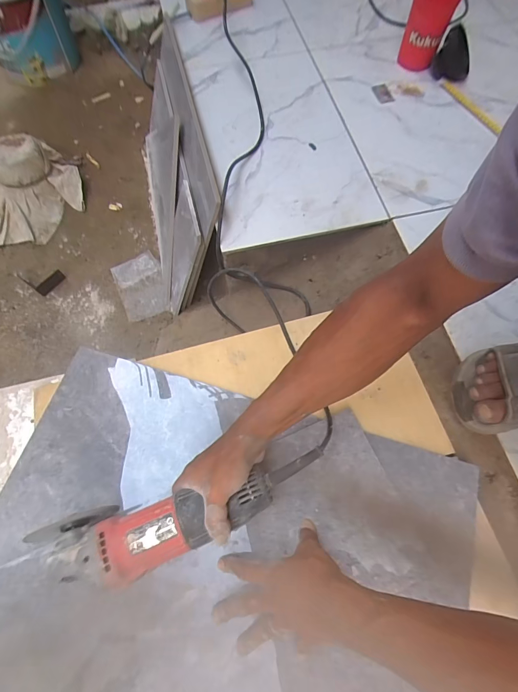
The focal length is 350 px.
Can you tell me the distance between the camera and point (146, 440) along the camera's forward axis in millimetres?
488

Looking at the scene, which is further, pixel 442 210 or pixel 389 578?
pixel 442 210

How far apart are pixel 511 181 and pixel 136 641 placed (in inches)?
21.56

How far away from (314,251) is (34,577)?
639 millimetres

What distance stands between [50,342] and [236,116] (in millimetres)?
633

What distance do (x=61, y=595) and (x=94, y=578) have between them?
9.9 cm

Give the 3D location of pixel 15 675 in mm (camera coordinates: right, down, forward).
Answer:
(-268, 361, 383)

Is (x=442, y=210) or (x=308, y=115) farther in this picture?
(x=308, y=115)

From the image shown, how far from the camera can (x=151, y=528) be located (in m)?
0.367

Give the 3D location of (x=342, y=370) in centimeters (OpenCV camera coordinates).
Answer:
(8.3, 2.5, 34.7)

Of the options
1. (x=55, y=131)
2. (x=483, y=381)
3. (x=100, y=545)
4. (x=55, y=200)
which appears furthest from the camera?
(x=55, y=131)

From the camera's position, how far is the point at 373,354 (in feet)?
1.121

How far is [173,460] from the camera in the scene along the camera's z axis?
47.5 cm

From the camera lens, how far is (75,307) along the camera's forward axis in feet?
2.717

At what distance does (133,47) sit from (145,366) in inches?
48.58

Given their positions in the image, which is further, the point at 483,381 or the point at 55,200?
the point at 55,200

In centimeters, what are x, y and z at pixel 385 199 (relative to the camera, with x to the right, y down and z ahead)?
(23.2, -26.7, 63.8)

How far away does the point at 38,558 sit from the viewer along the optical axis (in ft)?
1.401

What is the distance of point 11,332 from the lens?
806 millimetres

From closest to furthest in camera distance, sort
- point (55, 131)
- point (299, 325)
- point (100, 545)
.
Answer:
point (100, 545) → point (299, 325) → point (55, 131)

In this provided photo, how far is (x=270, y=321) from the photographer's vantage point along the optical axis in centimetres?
67.2

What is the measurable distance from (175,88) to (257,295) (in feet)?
1.625

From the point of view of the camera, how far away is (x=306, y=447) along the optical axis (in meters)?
0.468
